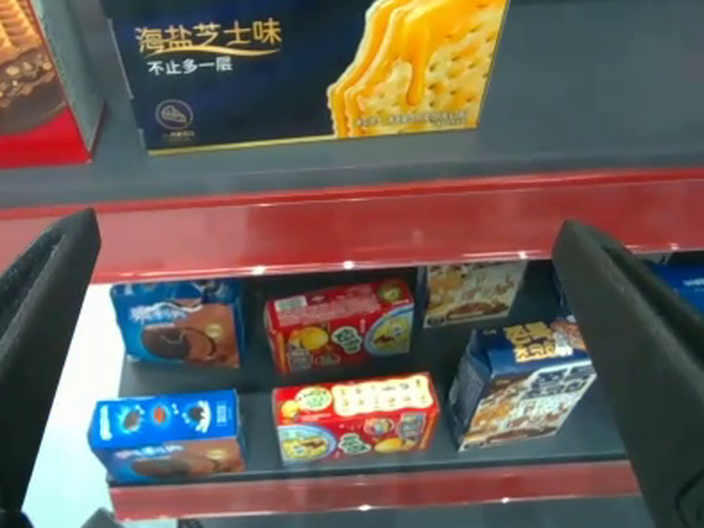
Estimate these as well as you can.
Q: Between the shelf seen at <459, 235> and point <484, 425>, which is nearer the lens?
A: The shelf seen at <459, 235>
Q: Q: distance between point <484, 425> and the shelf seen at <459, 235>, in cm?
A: 31.7 cm
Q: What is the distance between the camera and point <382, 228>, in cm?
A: 26.2 cm
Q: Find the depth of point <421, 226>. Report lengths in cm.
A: 26.4 cm
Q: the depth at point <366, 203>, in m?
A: 0.253 m
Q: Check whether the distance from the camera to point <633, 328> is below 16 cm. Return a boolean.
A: True
